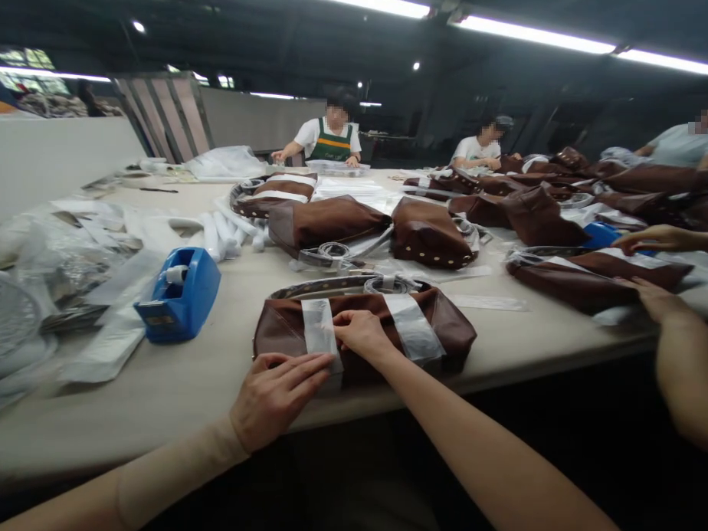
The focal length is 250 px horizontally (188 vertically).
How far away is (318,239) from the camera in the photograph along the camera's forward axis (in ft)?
1.961

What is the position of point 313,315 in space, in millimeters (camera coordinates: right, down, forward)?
(-64, 105, 382)

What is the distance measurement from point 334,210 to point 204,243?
0.338 metres

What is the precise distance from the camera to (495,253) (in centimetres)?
77.4

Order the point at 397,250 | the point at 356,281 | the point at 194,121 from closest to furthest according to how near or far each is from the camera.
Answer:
the point at 356,281
the point at 397,250
the point at 194,121

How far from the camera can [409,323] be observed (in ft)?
1.245

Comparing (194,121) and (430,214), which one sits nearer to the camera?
(430,214)

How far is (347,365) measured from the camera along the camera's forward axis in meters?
0.334

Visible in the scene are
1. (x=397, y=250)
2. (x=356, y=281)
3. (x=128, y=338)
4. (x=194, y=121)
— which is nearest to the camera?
(x=128, y=338)

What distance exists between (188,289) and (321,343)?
0.851 feet

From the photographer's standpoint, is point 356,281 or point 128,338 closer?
point 128,338

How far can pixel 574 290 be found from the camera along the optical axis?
522 millimetres

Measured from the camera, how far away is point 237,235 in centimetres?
67.3

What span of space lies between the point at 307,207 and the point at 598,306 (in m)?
0.702

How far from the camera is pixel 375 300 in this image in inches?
16.84

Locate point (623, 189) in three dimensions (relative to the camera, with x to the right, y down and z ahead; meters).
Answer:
(1.210, -0.454, 1.145)

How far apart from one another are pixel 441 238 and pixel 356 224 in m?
0.220

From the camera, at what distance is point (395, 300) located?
1.391ft

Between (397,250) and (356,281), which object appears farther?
(397,250)

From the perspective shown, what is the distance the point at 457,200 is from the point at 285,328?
3.057ft

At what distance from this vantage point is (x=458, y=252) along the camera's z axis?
0.608m

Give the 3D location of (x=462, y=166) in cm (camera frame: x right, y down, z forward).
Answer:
(87.2, -106.0, 201.7)

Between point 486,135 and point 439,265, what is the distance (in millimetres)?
2203
